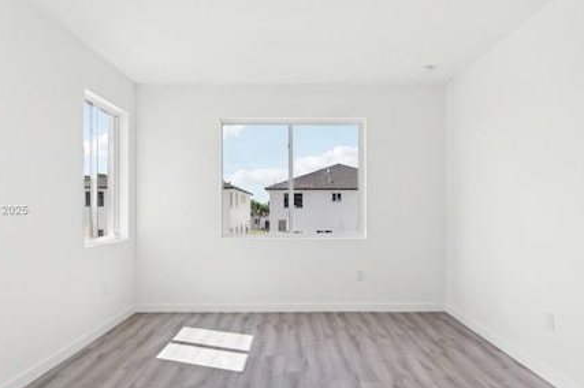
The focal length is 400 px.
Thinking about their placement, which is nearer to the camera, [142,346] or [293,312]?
[142,346]

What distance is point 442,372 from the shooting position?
2874 mm

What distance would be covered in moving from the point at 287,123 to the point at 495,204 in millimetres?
2446

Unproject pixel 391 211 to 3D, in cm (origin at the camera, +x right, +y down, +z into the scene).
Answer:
(117, 21, 467)

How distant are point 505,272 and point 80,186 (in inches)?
145

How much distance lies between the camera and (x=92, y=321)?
11.6 feet

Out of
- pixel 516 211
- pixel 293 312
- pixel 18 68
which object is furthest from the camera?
pixel 293 312

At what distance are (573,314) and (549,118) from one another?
4.44 ft

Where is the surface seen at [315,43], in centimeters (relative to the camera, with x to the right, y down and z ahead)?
(20, -129, 348)

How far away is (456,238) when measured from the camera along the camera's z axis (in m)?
4.36

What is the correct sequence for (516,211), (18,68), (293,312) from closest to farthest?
(18,68) → (516,211) → (293,312)

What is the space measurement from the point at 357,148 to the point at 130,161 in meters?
2.66

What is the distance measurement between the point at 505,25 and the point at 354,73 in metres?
1.49

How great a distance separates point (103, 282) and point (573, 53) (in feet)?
13.7

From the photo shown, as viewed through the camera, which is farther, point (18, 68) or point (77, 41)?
point (77, 41)

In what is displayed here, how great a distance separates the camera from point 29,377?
263 centimetres

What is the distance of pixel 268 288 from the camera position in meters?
4.60

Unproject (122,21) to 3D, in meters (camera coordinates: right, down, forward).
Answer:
(-1.29, -1.31, 3.08)

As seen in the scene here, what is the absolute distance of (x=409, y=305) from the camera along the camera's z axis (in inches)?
181

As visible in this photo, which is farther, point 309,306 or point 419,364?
point 309,306

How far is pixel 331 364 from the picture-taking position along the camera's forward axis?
3014 millimetres

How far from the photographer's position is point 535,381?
271 centimetres

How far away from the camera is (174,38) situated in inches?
133
